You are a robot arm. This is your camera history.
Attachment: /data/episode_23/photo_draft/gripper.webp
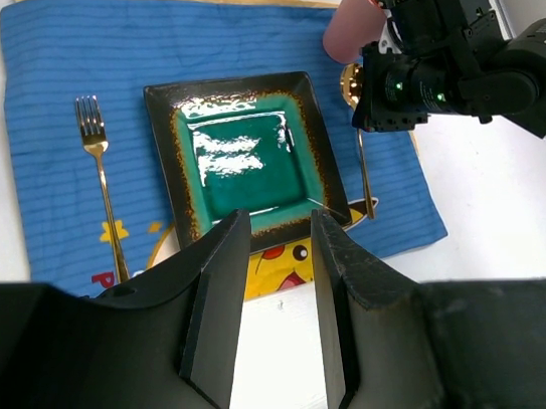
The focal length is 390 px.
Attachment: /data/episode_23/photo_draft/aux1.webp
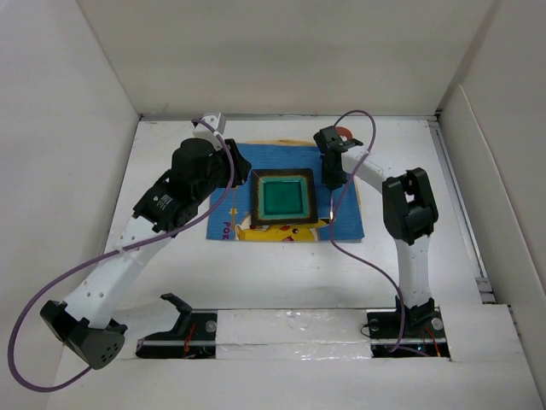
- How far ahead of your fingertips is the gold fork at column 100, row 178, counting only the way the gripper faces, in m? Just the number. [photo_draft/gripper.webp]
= 0.171
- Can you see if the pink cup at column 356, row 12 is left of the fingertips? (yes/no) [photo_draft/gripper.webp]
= no
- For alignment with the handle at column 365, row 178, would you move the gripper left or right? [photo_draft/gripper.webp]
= right
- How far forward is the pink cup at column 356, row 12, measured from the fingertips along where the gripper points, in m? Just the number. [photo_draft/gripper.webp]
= 0.359
